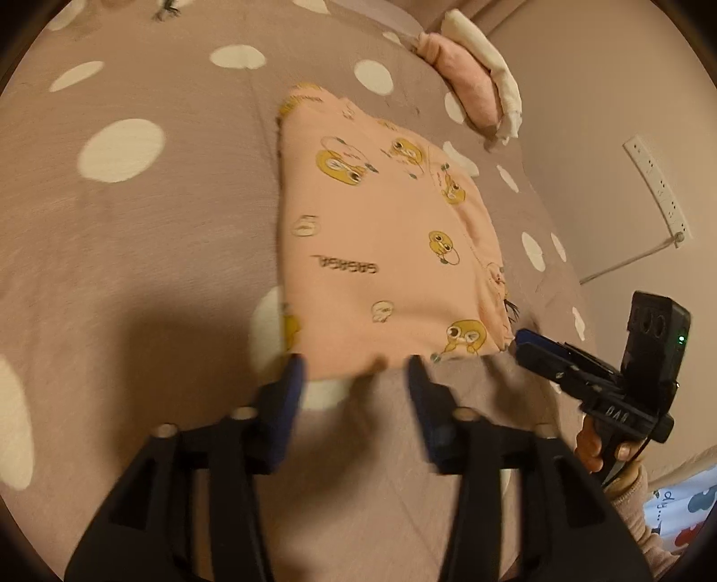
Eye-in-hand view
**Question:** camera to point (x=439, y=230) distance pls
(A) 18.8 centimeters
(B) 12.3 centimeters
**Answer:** A

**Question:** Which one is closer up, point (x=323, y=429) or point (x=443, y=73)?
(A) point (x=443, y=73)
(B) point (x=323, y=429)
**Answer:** B

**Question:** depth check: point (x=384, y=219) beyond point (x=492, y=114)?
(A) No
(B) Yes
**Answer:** A

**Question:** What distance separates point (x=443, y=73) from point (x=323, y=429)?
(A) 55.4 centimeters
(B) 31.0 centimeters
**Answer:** A

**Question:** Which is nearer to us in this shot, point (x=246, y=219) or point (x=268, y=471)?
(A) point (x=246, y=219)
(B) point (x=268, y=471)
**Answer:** B

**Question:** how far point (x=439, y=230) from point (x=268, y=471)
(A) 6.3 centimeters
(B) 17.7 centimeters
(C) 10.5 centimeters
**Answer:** B

